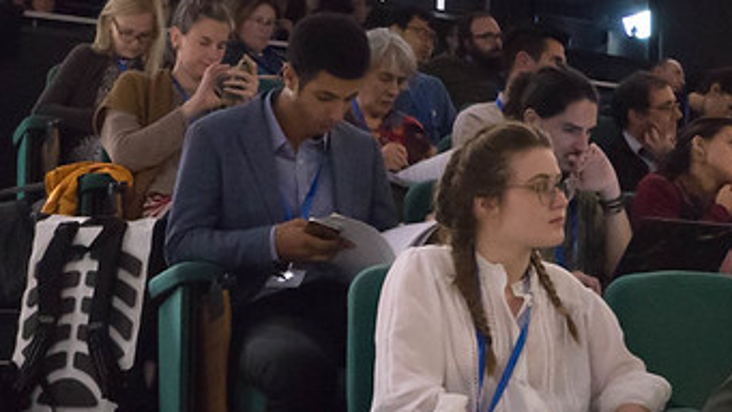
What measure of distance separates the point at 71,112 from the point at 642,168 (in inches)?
70.4

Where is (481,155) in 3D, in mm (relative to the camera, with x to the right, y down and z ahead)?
(195, -85, 2385)

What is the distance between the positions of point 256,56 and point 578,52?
6912 mm

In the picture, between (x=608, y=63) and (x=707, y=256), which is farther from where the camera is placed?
(x=608, y=63)

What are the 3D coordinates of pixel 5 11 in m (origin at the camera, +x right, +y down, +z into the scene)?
(-1.41, -0.77, 5.84)

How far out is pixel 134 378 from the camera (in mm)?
3237

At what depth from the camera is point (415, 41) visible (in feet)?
19.8

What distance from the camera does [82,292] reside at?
3.24 metres

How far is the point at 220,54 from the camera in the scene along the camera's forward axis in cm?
390

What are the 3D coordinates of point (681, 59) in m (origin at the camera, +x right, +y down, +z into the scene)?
(2.81, -1.32, 12.48)

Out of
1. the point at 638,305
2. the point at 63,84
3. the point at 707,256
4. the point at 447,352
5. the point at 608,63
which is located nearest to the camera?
the point at 447,352

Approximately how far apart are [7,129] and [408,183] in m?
2.43

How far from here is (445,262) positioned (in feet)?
7.65

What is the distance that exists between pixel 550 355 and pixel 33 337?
1412 mm

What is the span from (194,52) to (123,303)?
920 millimetres

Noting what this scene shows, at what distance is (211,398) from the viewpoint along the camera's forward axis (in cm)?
297

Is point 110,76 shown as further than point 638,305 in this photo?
Yes

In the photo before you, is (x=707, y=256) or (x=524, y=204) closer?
(x=524, y=204)

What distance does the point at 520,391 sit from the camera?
7.47ft

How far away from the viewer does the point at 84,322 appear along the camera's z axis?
323 cm

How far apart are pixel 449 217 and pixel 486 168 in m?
0.11

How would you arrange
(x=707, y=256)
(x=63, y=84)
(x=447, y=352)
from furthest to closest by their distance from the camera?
(x=63, y=84) → (x=707, y=256) → (x=447, y=352)

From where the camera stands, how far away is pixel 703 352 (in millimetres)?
2666
